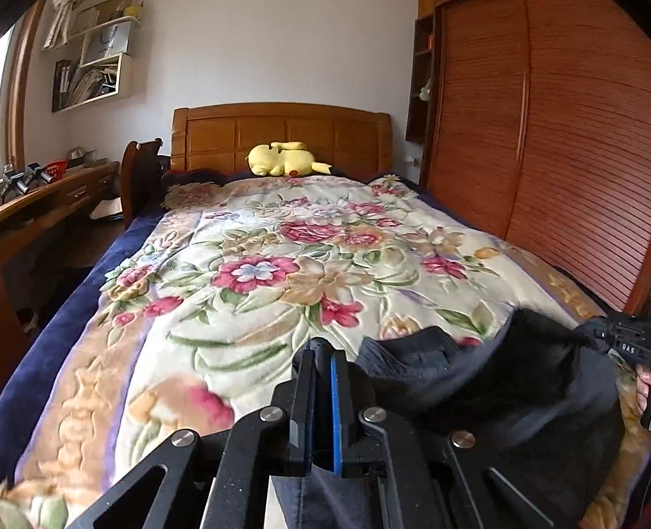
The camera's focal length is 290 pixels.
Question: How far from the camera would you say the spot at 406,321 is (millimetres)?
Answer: 522

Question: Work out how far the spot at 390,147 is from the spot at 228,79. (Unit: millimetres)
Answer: 1146

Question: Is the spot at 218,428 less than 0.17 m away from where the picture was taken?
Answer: no

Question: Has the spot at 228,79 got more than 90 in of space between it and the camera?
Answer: no

